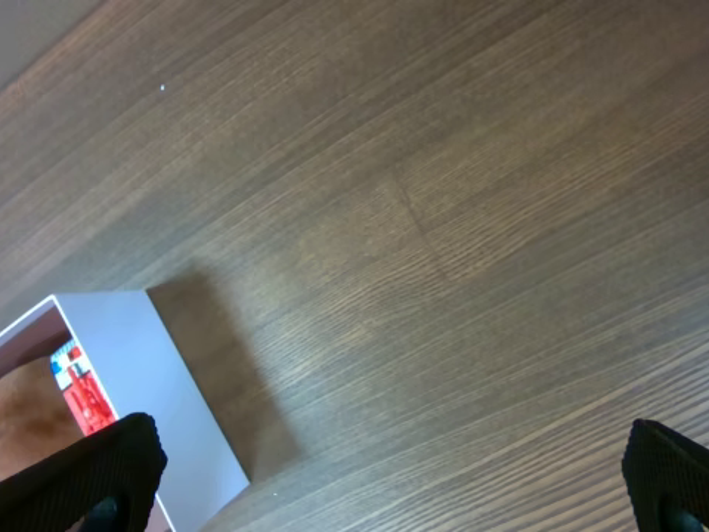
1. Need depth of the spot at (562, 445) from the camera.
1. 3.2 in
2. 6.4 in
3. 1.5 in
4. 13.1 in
4. 13.1 in
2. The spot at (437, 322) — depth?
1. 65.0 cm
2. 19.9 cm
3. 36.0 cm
3. 36.0 cm
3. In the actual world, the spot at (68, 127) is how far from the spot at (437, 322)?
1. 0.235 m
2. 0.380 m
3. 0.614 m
2. 0.380 m
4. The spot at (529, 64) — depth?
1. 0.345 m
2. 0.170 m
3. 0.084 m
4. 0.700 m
1. 0.345 m
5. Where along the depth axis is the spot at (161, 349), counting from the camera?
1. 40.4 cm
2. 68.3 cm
1. 40.4 cm
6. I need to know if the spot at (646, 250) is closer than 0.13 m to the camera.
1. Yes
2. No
2. No
